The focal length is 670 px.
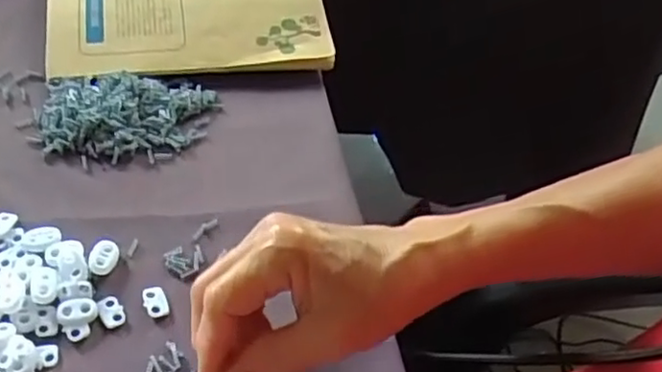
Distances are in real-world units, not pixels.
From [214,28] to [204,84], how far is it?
0.166 ft

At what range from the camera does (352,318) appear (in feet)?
0.962

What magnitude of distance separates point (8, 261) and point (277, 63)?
0.239 metres

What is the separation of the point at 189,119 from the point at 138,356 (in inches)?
7.00

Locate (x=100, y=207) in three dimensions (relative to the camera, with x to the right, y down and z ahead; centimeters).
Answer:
(-14.4, 1.3, 40.5)

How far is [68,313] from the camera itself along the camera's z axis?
351 mm

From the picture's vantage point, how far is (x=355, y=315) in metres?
0.293

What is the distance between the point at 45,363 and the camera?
0.335 m

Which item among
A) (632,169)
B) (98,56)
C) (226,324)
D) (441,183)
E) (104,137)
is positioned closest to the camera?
(226,324)

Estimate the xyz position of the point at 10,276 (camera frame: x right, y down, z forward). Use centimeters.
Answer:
(-18.0, 5.1, 35.5)

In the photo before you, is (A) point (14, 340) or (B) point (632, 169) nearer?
(A) point (14, 340)

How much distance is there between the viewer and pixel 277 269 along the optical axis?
0.288 meters

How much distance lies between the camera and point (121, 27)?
49.6 centimetres

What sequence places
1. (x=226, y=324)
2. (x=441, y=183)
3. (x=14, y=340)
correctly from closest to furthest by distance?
(x=226, y=324), (x=14, y=340), (x=441, y=183)

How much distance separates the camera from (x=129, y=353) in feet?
1.148

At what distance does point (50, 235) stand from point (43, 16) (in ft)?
0.671

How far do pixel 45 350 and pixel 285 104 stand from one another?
0.244 m

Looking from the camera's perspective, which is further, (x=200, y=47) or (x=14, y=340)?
(x=200, y=47)

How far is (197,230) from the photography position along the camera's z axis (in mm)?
405

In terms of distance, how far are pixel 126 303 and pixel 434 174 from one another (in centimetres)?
73.4

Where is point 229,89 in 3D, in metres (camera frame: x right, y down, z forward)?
(-0.074, -0.070, 0.488)

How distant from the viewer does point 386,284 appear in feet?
0.981
